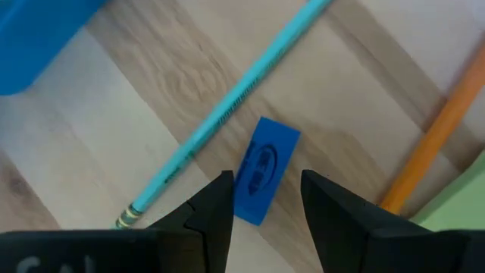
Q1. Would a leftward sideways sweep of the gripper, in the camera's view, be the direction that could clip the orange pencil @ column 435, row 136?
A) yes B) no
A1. B)

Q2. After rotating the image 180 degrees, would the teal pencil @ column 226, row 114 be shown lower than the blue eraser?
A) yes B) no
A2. A)

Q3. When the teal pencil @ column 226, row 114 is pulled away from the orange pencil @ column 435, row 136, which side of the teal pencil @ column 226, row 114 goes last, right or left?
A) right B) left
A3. A)

